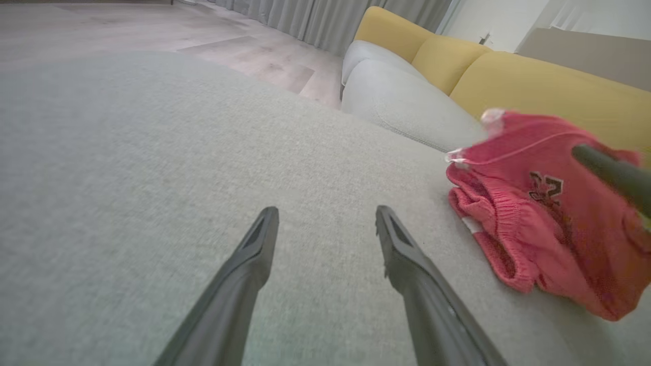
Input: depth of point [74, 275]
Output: approximately 11.4 centimetres
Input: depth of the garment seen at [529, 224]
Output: approximately 20.4 centimetres
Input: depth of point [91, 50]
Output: approximately 103.3 centimetres
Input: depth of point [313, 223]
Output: approximately 18.5 centimetres
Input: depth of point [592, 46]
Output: approximately 104.8 centimetres
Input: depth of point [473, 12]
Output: approximately 228.8 centimetres
